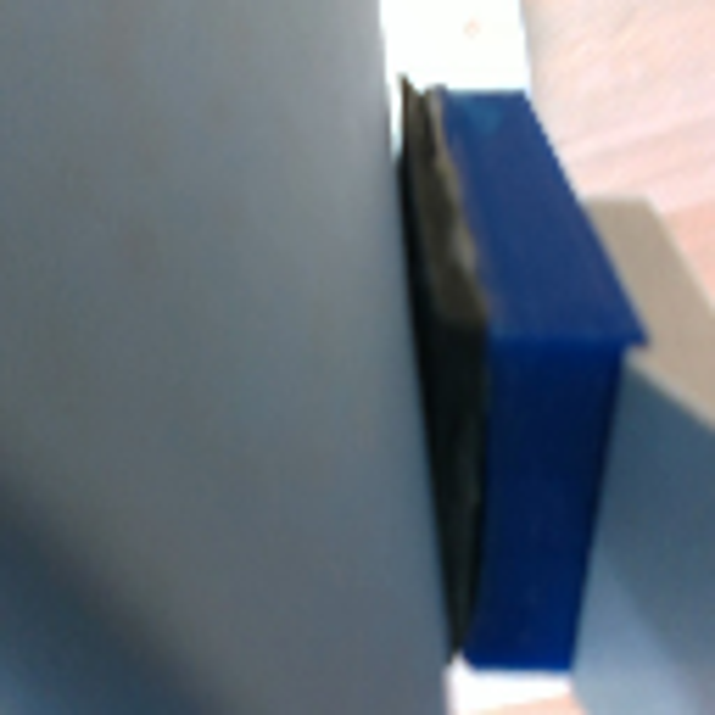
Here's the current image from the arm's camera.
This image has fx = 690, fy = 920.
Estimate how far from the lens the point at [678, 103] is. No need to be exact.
Estimated at 0.26m.
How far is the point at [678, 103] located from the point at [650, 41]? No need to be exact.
Roughly 0.02m in a straight line.
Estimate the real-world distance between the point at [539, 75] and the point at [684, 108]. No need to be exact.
I get 0.05m.
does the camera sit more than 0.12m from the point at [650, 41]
yes
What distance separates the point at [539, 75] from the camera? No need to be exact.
0.26m or so.
